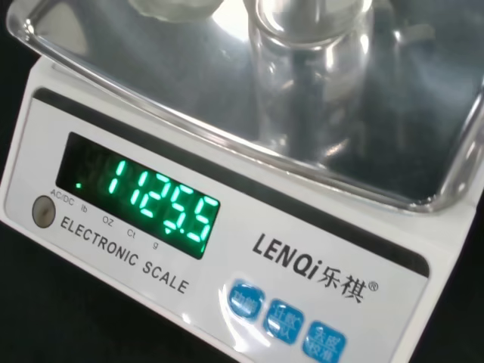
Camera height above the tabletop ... 8.2 in
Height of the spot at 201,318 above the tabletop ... 0.9 in
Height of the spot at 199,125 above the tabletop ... 2.9 in
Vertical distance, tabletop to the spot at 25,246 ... 0.0 in
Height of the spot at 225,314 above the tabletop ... 1.1 in
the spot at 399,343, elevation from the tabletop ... 1.5 in
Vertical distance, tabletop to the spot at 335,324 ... 1.4 in
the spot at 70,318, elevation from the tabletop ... 0.0 in
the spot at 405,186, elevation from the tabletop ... 2.8 in
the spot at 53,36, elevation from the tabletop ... 2.9 in
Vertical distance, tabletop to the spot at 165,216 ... 1.5 in
